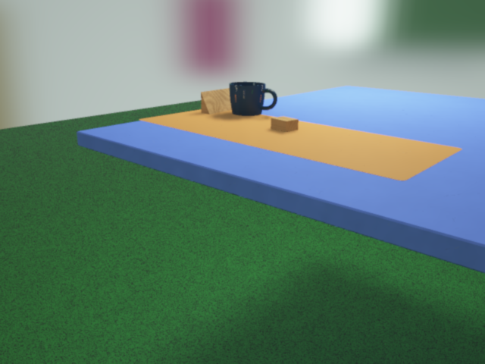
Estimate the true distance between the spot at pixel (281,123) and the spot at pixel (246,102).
17.3 cm
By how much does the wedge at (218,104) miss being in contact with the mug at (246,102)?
2.2 cm
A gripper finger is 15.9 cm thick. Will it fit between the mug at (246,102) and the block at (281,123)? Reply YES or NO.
NO
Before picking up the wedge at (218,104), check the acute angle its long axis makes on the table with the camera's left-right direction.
52 degrees
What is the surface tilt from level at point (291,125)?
90 degrees
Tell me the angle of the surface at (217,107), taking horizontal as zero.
62 degrees
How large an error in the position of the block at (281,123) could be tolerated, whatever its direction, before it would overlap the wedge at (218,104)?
20.7 cm
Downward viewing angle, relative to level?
19 degrees
